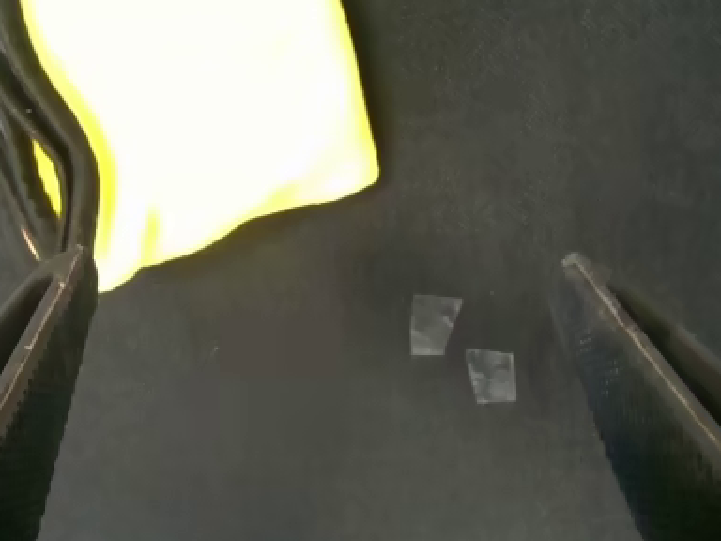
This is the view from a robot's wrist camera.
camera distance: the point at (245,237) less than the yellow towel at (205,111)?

no

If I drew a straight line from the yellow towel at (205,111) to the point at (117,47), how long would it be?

My estimate is 3.7 cm.

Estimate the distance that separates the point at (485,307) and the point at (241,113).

Estimated: 13.6 cm.

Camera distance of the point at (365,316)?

The depth is 27.6 cm.

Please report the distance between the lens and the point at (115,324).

I'd say 27.5 cm.

